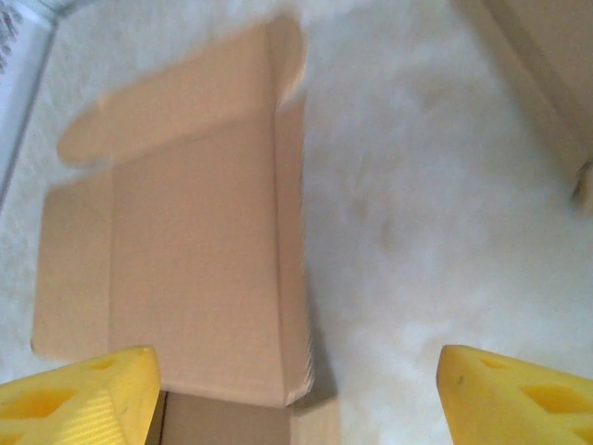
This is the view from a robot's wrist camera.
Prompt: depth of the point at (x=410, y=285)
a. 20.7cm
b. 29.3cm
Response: a

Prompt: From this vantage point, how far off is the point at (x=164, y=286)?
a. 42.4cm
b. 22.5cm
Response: b

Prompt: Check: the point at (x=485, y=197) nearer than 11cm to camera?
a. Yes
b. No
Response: b

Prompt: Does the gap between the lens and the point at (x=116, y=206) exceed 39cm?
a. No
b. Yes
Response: a

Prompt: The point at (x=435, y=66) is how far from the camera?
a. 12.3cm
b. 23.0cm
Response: b

